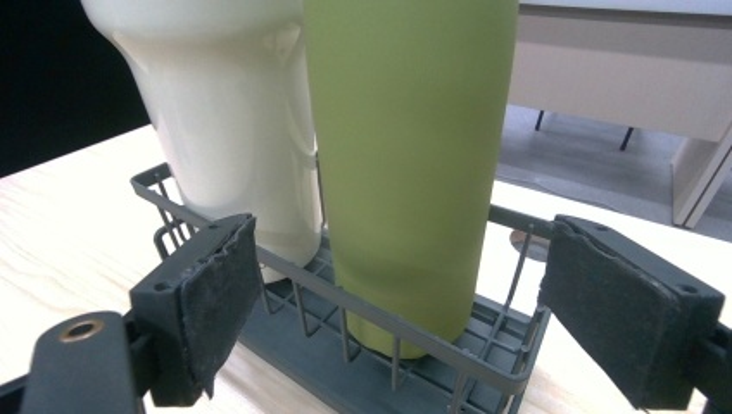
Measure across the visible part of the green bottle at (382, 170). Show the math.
Actual size ≈ 6.3 cm
Opposite edges: (321, 170), (494, 170)
Apparent size = 494 - 321 = 173 px
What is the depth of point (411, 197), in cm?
12.7
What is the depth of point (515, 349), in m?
0.189
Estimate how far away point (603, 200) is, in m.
1.536
